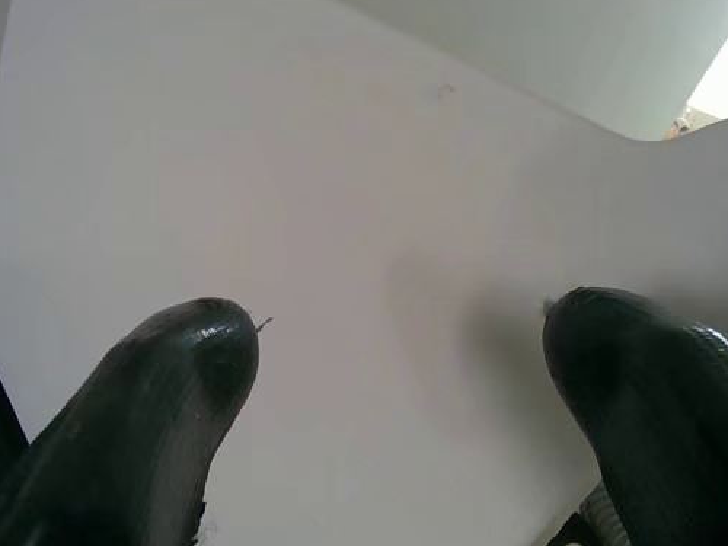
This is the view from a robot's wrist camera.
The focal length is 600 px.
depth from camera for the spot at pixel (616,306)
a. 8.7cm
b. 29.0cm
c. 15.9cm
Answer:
a.
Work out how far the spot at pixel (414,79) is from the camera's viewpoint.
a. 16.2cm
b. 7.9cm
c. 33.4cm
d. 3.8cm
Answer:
a.
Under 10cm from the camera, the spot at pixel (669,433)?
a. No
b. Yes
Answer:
b.
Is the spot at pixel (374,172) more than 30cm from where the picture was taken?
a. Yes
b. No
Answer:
b.
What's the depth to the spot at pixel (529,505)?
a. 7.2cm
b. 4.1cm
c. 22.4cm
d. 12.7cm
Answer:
d.
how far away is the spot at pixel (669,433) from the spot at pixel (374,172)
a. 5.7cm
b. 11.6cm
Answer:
b.
